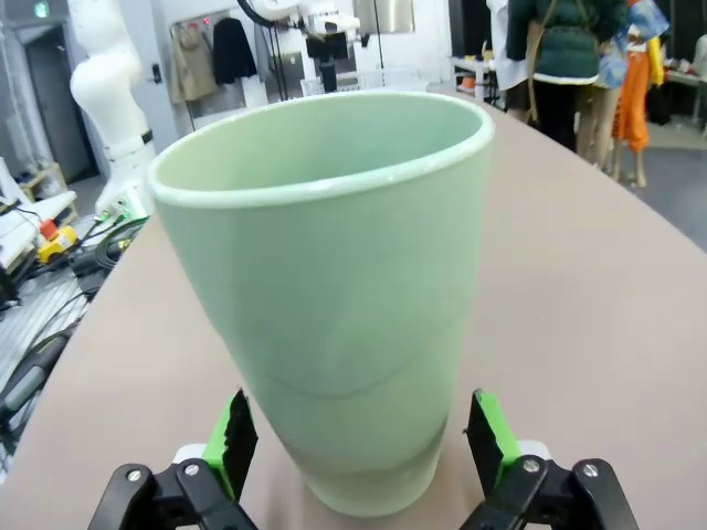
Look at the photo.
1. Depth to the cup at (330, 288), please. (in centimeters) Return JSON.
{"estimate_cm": 7.0}
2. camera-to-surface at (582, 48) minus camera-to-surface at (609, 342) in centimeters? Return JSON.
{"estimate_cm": 111.8}
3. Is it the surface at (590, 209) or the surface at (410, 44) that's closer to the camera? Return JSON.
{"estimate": "surface at (590, 209)"}
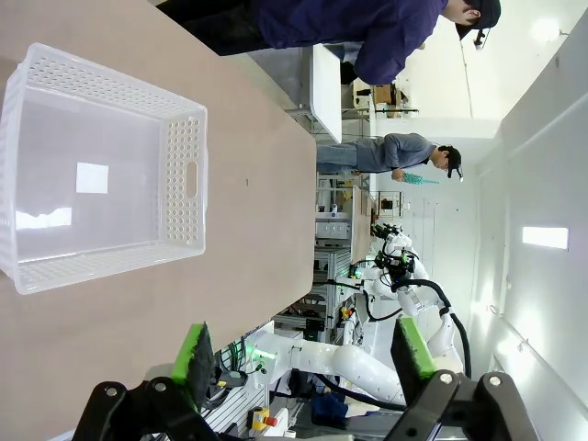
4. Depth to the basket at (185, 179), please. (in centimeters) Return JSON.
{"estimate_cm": 45.8}
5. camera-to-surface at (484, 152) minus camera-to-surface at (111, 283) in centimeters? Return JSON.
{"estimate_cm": 376.6}
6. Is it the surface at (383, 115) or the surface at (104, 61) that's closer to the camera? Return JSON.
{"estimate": "surface at (104, 61)"}
